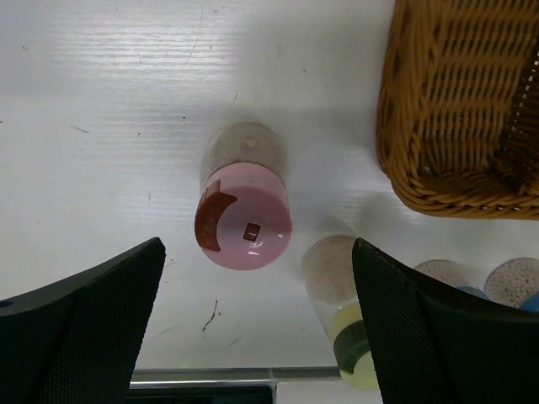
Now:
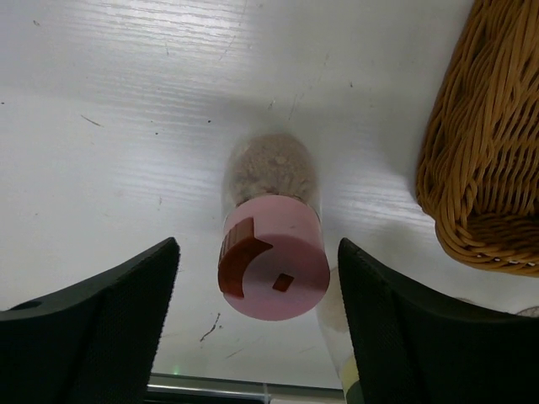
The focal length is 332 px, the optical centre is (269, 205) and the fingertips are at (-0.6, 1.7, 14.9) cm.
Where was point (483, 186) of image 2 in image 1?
[437, 147]
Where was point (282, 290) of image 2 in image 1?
[252, 240]
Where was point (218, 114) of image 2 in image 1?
[191, 111]
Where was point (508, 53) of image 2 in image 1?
[420, 20]
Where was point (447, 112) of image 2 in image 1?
[390, 82]
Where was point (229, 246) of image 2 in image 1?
[201, 204]
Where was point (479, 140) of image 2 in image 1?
[411, 97]
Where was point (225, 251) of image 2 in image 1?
[198, 209]
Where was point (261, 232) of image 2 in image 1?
[226, 186]
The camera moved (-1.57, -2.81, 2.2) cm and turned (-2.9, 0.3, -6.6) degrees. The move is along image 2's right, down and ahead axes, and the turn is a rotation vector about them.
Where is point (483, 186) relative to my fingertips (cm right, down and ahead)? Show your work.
Same point in image 1: (437, 147)
Lens distortion: small
Without the rotation = (437, 147) rotated by (2.9, -0.3, 6.6) degrees = (443, 150)
Shift in x = 443 − 483 = -40 px
Pixels from centre = 443 − 269 = 174 px
Depth = (focal length × move right − pixels from centre × move ahead) / shift = (332 × (-1.57) − 174 × 2.2) / (-40) = (-521.24 − 382.8) / (-40) = -904.04 / (-40) = 22.6 cm
Right of the camera ≈ 14.8 cm
Down from the camera ≈ -1.3 cm
From the fingertips = (right, down, depth) − fingertips = (14.8, -1.3, 22.6) − (-0.6, 1.7, 14.9) = (15.4, -3.0, 7.7) cm
Between the fingers? no
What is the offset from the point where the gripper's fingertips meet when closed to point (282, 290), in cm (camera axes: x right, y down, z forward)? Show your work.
Same point in image 1: (252, 240)
Lens distortion: small
Without the rotation = (252, 240) rotated by (2.9, -0.3, 6.6) degrees = (247, 221)
Shift in y = 221 − 290 = -69 px
Pixels from centre = 221 − 205 = 16 px
Depth = (focal length × move down − pixels from centre × move ahead) / shift = (332 × (-2.81) − 16 × 2.2) / (-69) = (-932.92 − 35.2) / (-69) = -968.12 / (-69) = 14.0 cm
Right of the camera = (x − centre x) × depth / focal length = (282 − 269) × 14.0 / 332 = 0.5 cm
Down from the camera = (y − centre y) × depth / focal length = (290 − 205) × 14.0 / 332 = 3.6 cm
From the fingertips = (right, down, depth) − fingertips = (0.5, 3.6, 14.0) − (-0.6, 1.7, 14.9) = (1.1, 1.9, -0.9) cm
Between the fingers? yes
